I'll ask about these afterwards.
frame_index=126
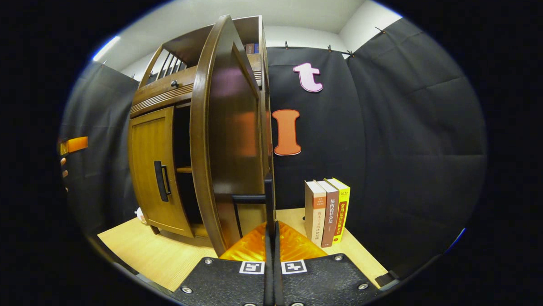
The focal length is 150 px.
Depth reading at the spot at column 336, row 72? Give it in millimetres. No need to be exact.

904

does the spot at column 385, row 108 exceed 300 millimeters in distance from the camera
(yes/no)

Yes.

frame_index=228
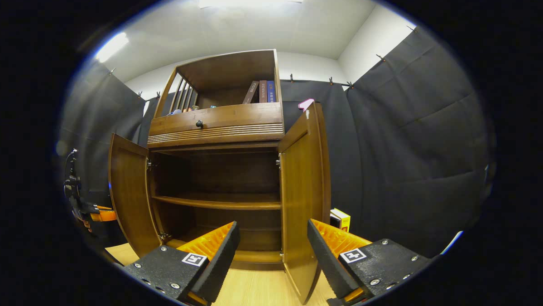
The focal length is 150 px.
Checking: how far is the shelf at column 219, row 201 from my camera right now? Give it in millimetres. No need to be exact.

511

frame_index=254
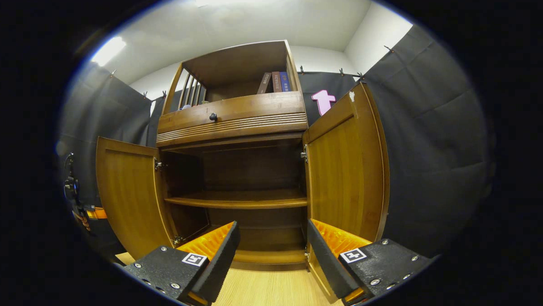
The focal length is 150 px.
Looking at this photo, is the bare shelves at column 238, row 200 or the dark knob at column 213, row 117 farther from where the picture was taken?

bare shelves

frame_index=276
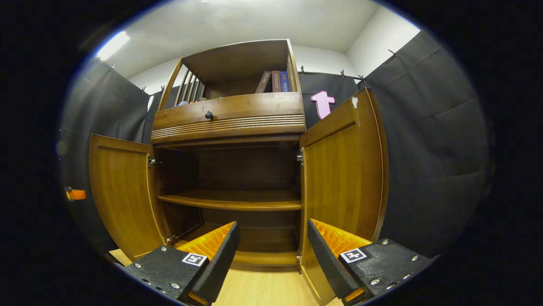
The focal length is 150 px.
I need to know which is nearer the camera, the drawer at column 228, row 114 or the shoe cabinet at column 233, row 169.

drawer

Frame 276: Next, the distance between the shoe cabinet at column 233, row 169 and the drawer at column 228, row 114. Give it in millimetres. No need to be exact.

465

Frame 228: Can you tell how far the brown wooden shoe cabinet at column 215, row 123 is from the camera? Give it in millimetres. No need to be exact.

480

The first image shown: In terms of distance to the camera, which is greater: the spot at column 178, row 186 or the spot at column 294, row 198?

spot at column 294, row 198

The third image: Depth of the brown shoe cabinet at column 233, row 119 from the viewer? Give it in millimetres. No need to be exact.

442

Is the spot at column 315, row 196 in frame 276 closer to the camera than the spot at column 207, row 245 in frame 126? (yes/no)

Yes.

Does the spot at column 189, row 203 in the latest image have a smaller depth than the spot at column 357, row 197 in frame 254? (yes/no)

No.

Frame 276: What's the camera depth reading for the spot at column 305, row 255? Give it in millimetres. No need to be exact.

350

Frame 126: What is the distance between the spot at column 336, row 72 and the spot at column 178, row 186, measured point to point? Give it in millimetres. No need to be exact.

1287

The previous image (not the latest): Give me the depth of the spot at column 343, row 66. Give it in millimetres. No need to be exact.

1666

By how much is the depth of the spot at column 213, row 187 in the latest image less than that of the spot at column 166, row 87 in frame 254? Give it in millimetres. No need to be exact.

672

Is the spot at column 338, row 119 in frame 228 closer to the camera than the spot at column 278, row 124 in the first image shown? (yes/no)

No.

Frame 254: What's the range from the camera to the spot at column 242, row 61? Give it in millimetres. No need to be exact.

674

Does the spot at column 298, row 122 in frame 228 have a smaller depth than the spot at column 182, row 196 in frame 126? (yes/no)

Yes.

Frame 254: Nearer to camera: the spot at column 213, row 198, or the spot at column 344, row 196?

spot at column 344, row 196

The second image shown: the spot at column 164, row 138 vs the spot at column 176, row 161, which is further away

spot at column 176, row 161

